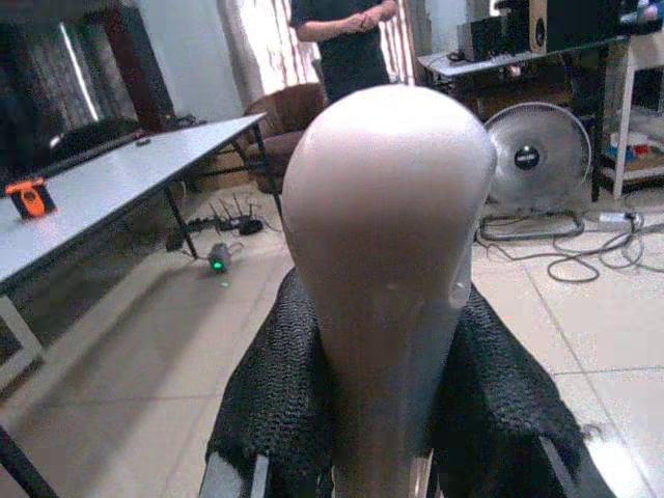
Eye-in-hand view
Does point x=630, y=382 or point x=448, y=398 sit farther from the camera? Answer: point x=630, y=382
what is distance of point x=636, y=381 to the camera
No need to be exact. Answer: 38 inches
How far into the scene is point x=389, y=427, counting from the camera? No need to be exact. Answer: 3 inches
